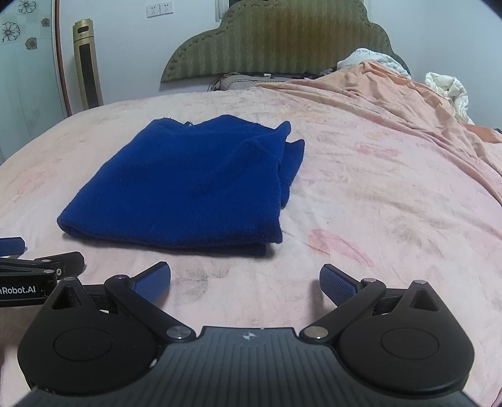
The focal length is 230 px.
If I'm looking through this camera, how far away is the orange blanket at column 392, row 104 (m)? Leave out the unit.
0.493
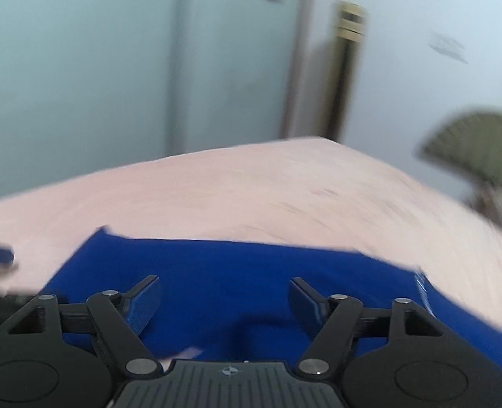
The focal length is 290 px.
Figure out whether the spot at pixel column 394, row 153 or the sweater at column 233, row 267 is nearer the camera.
sweater at column 233, row 267
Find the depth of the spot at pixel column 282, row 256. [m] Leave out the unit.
0.311
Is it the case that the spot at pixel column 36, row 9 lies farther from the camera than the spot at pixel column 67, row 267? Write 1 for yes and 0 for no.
1
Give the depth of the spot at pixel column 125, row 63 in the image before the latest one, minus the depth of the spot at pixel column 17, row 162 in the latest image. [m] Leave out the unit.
0.580
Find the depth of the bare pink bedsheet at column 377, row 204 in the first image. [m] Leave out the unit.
0.219
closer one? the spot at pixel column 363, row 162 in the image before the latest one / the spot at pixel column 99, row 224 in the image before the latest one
spot at pixel column 99, row 224 in the image before the latest one
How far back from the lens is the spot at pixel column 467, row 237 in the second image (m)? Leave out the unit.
0.438
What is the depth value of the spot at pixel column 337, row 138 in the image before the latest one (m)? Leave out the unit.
0.355
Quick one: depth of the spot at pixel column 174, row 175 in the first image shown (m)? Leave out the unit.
0.221
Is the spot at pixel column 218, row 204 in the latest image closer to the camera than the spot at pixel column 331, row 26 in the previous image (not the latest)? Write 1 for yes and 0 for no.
1
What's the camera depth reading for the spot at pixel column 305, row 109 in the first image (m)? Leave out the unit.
0.486
